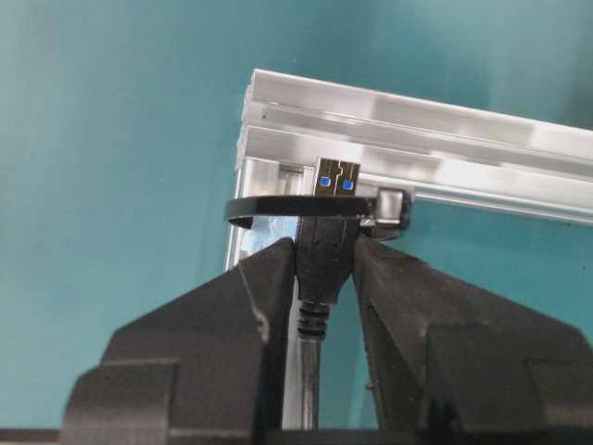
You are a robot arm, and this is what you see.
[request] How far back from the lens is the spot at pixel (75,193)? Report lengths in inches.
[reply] 8.1 inches
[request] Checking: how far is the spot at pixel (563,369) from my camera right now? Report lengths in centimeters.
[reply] 7.3 centimeters
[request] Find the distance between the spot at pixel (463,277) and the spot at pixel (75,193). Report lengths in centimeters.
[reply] 14.6 centimeters
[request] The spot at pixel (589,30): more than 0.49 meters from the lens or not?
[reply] no
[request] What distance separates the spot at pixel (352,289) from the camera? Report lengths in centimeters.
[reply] 22.2 centimeters
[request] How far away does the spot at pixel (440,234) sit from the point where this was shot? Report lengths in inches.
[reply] 9.1 inches
